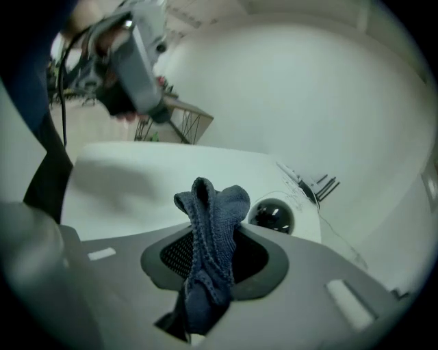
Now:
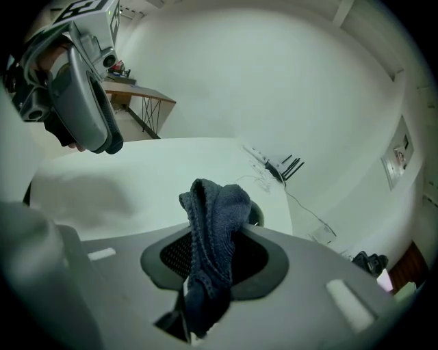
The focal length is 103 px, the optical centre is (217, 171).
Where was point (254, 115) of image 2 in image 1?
[289, 131]
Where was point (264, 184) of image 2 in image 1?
[296, 202]
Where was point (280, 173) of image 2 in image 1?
[315, 194]
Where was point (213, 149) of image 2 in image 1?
[246, 161]
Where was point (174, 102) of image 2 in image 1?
[212, 118]
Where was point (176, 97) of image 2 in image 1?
[214, 113]
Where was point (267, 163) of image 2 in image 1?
[301, 182]
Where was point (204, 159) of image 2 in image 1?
[236, 169]
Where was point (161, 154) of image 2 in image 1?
[197, 158]
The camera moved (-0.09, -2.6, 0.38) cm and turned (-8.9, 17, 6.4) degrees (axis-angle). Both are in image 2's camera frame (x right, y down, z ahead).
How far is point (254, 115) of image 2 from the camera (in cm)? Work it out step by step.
Same point in image 1: (289, 131)
Lens distortion: too large to triangulate
Depth ≈ 89.7 cm
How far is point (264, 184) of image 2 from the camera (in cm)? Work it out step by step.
Same point in image 1: (296, 202)
Lens distortion: too large to triangulate
Depth ≈ 51.6 cm
